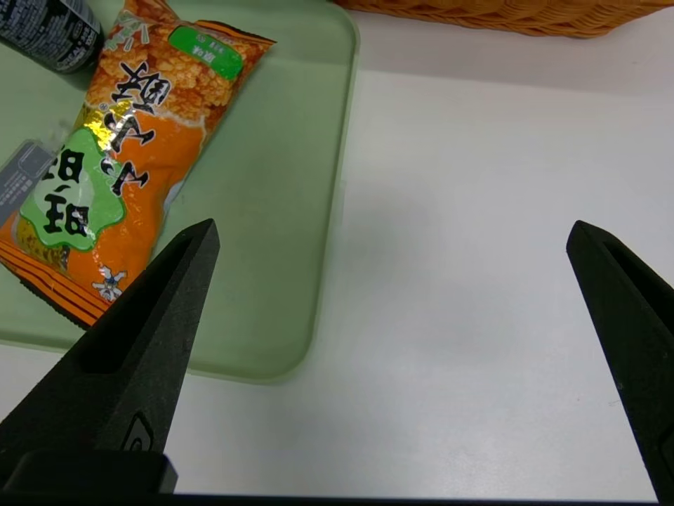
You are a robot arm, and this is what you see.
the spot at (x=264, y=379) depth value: 29.5cm
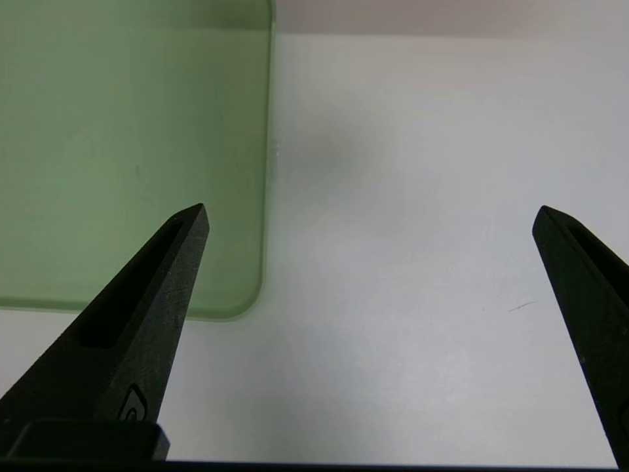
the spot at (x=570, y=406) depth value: 31.5cm
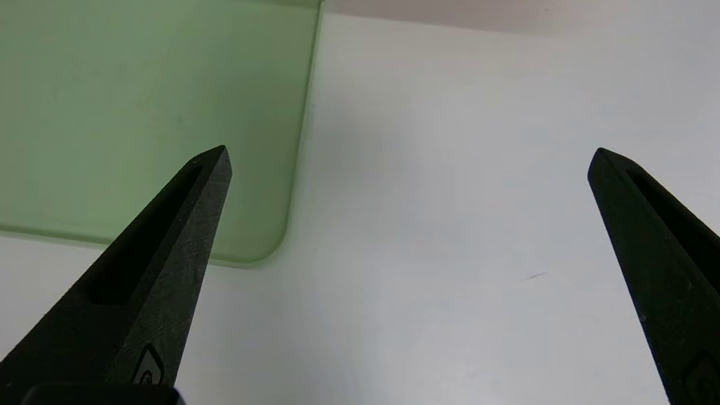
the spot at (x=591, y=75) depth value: 39.2cm
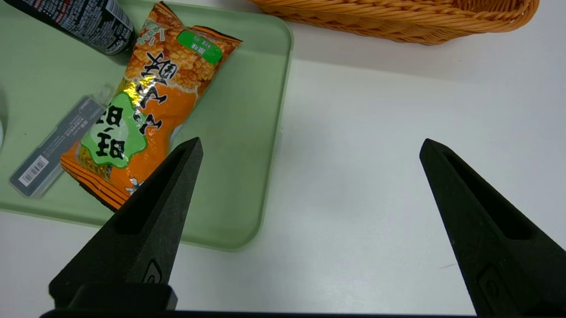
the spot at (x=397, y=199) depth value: 30.6cm
